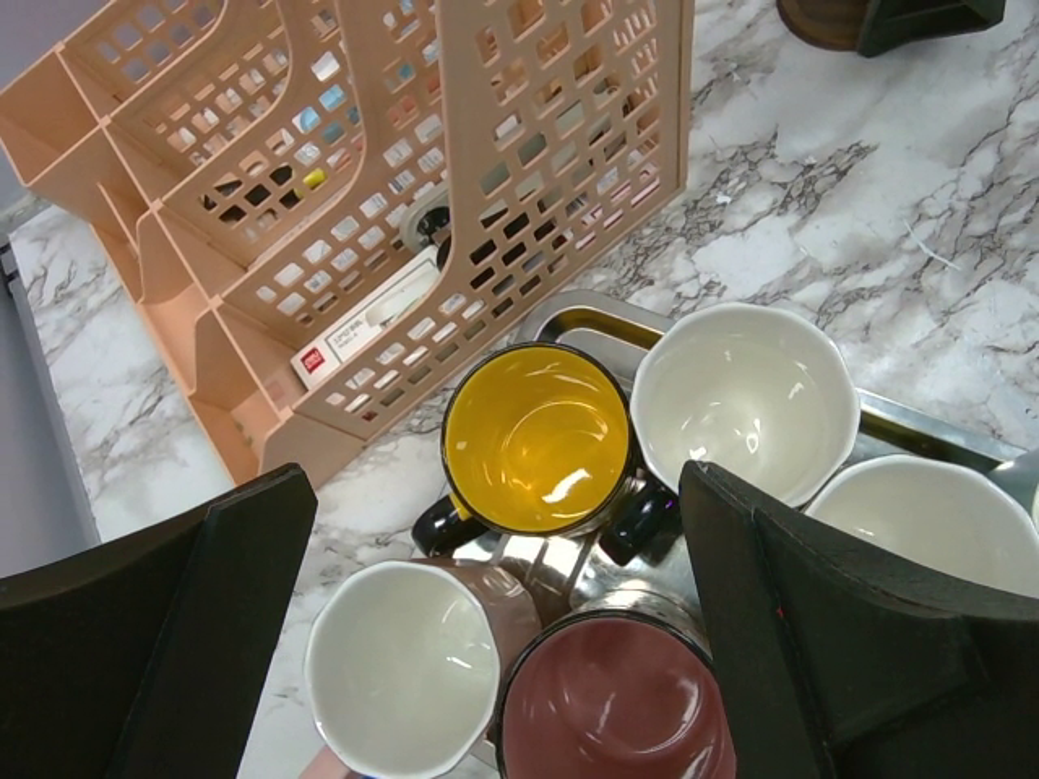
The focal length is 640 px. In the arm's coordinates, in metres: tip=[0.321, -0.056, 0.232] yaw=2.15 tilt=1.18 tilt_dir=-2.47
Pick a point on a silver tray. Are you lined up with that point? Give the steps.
Silver tray: pixel (564, 572)
Going straight down, the gripper lands at: (576, 526)
Gap right in the image ~ -0.020 m
Gap up in the image ~ -0.017 m
Image right, in the arm's axes = (cos(yaw), sin(yaw)) = (cos(2.15), sin(2.15)) = (-0.547, 0.837)
Image up, in the arm's axes = (-sin(yaw), cos(yaw)) = (-0.837, -0.547)
Move = gap right * image right + gap up * image up = -0.020 * (-0.547, 0.837) + (-0.017) * (-0.837, -0.547) = (0.025, -0.007) m
Target = tip + move = (0.321, -0.056) + (0.025, -0.007) = (0.346, -0.063) m
Distance to move = sqrt(0.025**2 + (-0.007)**2) = 0.026 m
Lined up (within 0.02 m)? 0.026 >= 0.02, so no
